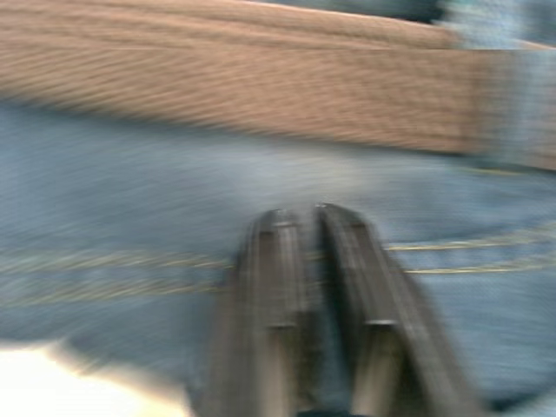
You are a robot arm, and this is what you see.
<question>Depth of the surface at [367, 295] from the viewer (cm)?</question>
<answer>6.3cm, roughly.</answer>
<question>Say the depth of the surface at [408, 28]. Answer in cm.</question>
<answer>Looks like 8.6cm.</answer>
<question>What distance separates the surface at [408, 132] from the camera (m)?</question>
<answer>About 0.094m from the camera.</answer>
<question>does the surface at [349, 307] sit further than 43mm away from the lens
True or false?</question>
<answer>True.</answer>
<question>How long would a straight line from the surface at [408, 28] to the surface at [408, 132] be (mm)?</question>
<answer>Around 26mm, point to point.</answer>
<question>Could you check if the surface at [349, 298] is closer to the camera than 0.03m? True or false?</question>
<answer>False.</answer>
